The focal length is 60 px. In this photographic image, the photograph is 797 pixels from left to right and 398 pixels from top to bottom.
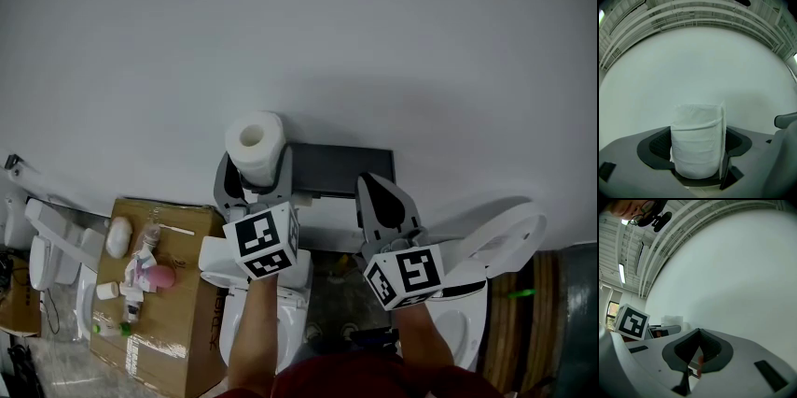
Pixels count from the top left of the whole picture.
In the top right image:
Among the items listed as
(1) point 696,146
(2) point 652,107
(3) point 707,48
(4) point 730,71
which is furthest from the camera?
(3) point 707,48

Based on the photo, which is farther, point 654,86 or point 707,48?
point 707,48

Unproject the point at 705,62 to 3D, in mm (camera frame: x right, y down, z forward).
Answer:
(36, -160, 234)

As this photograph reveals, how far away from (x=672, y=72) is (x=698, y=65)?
11.3 centimetres

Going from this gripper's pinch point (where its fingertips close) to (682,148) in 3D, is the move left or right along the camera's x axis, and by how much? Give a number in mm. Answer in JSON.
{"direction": "left", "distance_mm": 31}

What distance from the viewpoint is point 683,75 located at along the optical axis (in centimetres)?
21.4

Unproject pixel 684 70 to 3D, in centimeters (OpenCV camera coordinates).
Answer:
(-5.4, -11.5, 22.1)

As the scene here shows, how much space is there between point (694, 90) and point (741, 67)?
0.852 ft

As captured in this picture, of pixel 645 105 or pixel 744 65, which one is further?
pixel 744 65

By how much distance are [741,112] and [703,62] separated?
0.817 ft

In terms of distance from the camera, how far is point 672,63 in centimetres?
24.1

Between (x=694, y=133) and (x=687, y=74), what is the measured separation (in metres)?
0.199

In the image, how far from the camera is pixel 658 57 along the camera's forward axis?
27.0 centimetres

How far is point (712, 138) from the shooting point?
83 mm

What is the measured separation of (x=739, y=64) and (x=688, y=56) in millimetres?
258

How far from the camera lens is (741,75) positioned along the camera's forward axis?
21.2cm

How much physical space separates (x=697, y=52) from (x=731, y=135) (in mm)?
356

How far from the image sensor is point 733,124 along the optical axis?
0.509ft

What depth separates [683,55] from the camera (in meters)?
0.256

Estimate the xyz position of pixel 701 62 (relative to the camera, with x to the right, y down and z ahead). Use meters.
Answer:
(0.014, -0.160, 0.234)

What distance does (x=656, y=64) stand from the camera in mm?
248

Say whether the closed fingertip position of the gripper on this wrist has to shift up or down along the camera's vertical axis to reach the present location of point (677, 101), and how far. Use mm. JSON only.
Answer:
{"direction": "up", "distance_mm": 46}

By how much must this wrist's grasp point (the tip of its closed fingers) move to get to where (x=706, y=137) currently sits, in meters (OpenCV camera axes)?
(0.009, 0.009, -0.028)

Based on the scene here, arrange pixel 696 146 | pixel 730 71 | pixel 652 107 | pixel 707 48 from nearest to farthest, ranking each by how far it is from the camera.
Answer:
pixel 696 146 < pixel 652 107 < pixel 730 71 < pixel 707 48

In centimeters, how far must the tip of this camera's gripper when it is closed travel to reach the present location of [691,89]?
12.1

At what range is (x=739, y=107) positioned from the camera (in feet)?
0.564

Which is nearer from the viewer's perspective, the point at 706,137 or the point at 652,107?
the point at 706,137
